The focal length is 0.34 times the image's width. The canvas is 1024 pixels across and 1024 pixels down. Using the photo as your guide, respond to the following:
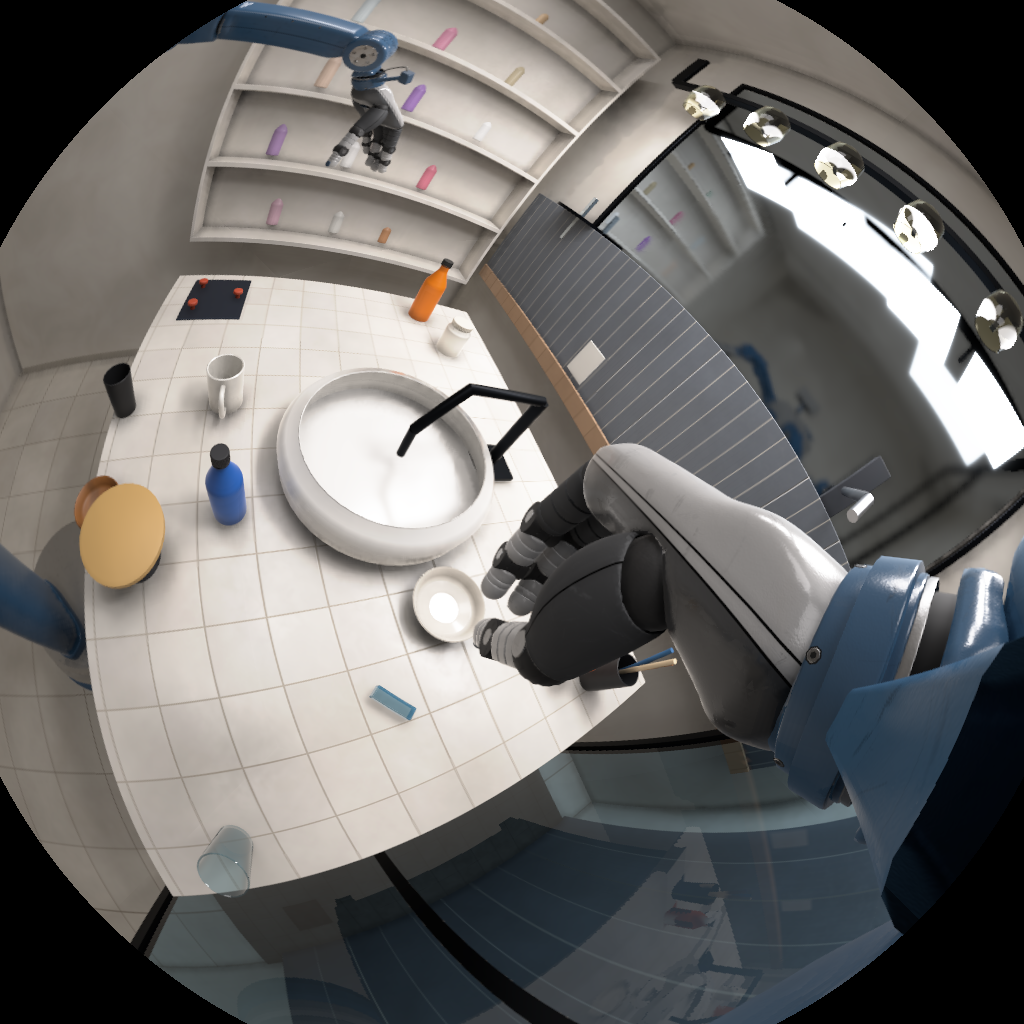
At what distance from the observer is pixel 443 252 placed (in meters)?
1.417

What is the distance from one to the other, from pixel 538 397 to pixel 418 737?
0.619 meters

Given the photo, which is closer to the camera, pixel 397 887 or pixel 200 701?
pixel 200 701

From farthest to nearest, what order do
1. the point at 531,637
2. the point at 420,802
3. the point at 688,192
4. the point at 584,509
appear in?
the point at 688,192
the point at 420,802
the point at 584,509
the point at 531,637

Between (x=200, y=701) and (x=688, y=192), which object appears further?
(x=688, y=192)

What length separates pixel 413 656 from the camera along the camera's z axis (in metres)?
0.497

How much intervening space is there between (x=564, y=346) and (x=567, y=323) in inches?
3.72

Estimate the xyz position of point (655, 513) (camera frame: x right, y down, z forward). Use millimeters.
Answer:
(45, 0, 103)

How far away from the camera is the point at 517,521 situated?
0.772 meters

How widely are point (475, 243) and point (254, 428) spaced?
157.1 cm

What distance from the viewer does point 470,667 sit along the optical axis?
54.0 cm

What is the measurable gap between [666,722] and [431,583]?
112.5cm

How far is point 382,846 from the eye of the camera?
30.2 cm

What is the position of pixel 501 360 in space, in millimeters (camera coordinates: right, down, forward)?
(-52, -753, 1616)

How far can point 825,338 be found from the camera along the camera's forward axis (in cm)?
58.7

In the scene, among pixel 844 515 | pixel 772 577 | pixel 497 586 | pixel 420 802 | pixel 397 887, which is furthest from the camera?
pixel 844 515

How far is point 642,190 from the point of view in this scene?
0.880 metres

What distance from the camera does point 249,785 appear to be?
25.7 cm

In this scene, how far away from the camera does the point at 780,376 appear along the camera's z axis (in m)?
0.718

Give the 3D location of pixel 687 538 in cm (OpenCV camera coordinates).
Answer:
(4.8, 0.7, 8.7)

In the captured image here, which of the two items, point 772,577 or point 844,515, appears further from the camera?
point 844,515

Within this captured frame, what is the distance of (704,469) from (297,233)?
1854 mm

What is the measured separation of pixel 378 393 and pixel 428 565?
404mm
